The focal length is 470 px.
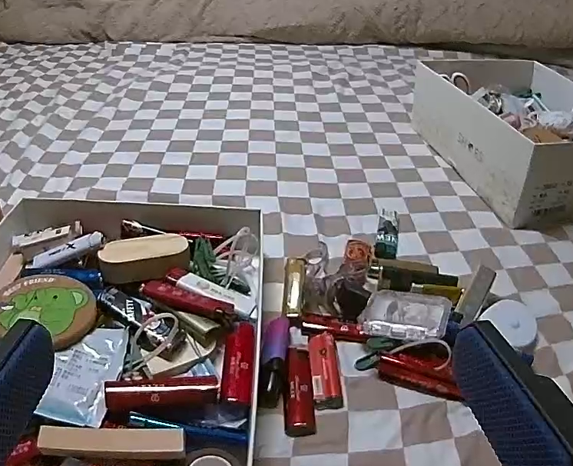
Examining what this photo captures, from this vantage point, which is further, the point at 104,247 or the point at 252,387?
the point at 104,247

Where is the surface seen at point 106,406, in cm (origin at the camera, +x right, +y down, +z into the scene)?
(-12.0, 12.1, 29.3)

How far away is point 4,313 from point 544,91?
0.859 meters

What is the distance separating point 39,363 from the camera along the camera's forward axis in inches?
3.91

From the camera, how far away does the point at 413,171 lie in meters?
0.645

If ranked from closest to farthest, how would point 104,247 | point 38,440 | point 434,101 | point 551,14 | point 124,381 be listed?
1. point 38,440
2. point 124,381
3. point 104,247
4. point 434,101
5. point 551,14

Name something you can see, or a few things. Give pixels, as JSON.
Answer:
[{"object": "white shoebox", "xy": [528, 136]}]

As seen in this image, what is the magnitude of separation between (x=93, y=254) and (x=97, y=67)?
68.7 cm

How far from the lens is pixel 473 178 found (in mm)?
601

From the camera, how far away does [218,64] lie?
0.965 metres

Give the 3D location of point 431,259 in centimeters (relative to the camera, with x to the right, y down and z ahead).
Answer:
(15.4, 3.0, 49.0)

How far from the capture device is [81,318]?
351 millimetres

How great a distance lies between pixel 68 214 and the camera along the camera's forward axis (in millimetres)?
469

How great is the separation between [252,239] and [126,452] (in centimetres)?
24.8

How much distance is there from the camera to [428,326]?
1.215 ft

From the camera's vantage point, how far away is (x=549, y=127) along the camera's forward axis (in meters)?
0.633

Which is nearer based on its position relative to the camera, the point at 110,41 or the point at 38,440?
the point at 38,440

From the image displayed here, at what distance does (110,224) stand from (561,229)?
0.532 meters
